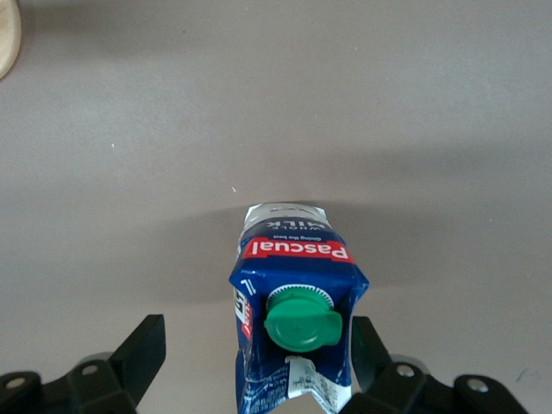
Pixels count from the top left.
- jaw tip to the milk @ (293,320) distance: 0.024 meters
